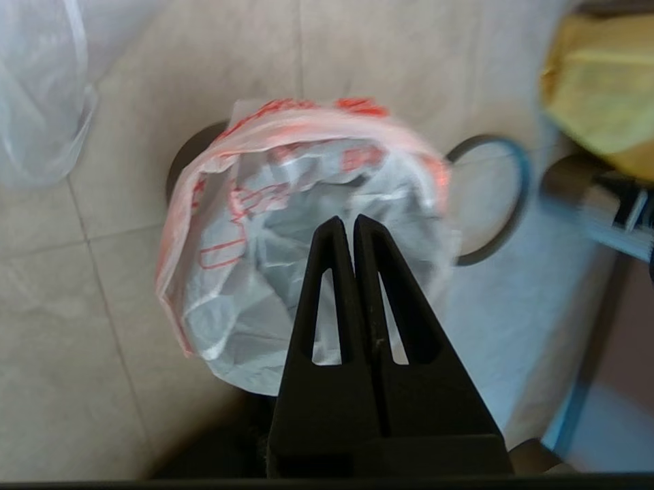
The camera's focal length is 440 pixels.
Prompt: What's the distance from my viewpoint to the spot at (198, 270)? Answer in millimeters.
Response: The spot at (198, 270) sits about 327 mm away.

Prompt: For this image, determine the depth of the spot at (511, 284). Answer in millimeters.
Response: The camera is 1022 mm from the spot at (511, 284).

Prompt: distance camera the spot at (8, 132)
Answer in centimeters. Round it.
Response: 36 cm or so.

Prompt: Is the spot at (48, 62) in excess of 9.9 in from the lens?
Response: Yep

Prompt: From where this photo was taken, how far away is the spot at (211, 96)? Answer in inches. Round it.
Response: It's 22 in away.

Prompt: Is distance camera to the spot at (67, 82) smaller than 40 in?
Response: Yep

